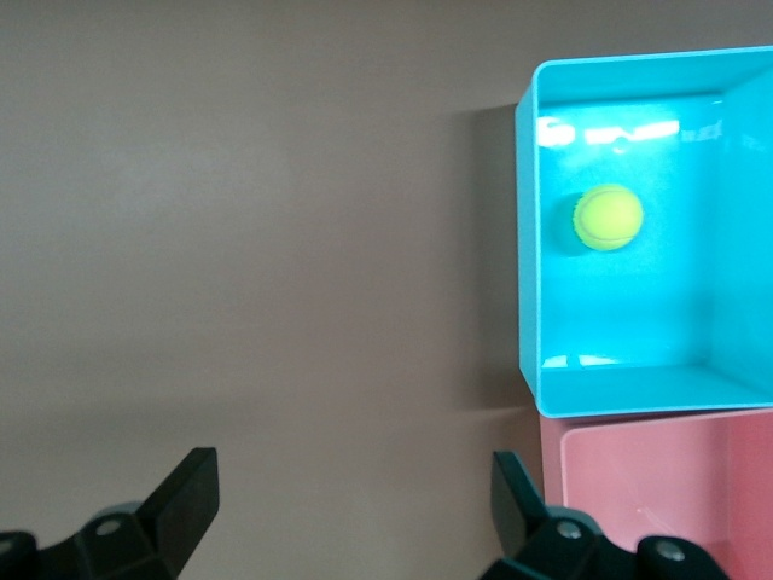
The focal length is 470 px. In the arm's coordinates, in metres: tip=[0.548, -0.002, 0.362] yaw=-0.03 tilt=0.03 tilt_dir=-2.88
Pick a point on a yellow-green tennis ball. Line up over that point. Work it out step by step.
Yellow-green tennis ball: pixel (608, 218)
Where the gripper would land: (384, 306)
Error right in the picture ≈ 0.217 m
Error up in the picture ≈ 0.092 m
Picture right, in the arm's axes = (cos(yaw), sin(yaw)) = (cos(-0.03), sin(-0.03)) = (1.000, -0.030)
Picture up, in the arm's axes = (-sin(yaw), cos(yaw)) = (0.030, 1.000)
Move = error right × picture right + error up × picture up = 0.217 × (1.000, -0.030) + 0.092 × (0.030, 1.000) = (0.220, 0.085) m
New position = tip + move = (0.548, -0.002) + (0.220, 0.085) = (0.768, 0.083) m
Length of the move = √(0.220² + 0.085²) = 0.236 m
Lined up to begin with (within 0.02 m)? 0.236 ≥ 0.02, so no
